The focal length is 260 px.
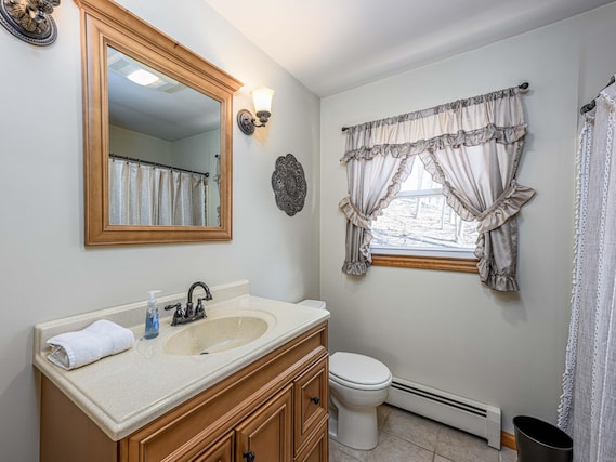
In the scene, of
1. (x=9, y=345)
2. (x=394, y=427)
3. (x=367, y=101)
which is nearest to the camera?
(x=9, y=345)

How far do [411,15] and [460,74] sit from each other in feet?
1.91

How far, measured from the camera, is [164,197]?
1190mm

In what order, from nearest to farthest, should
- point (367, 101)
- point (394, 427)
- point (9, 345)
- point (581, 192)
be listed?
point (9, 345), point (581, 192), point (394, 427), point (367, 101)

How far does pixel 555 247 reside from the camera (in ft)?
5.25

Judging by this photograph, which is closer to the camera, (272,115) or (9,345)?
(9,345)

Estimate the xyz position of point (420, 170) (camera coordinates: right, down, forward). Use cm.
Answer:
(83, -45, 200)

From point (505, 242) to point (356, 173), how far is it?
3.58 ft

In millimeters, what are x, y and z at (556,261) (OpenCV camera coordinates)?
(1431, 175, 1600)

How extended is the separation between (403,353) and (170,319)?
1683 millimetres

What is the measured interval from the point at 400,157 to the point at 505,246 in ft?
2.89

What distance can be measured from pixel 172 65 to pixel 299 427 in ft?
5.61

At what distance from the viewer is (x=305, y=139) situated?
219 centimetres

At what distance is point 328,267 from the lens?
2.37 meters

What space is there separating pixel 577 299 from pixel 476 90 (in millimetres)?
1361

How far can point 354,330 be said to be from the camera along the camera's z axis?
2.23 metres

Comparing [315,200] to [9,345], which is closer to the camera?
[9,345]

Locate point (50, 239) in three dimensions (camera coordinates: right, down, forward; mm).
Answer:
(-884, 30, 850)

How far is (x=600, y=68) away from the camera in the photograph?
1.50 metres

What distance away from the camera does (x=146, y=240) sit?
110cm

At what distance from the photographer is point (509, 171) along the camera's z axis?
1.66m

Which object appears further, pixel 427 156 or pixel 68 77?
pixel 427 156

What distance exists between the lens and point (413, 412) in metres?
1.96
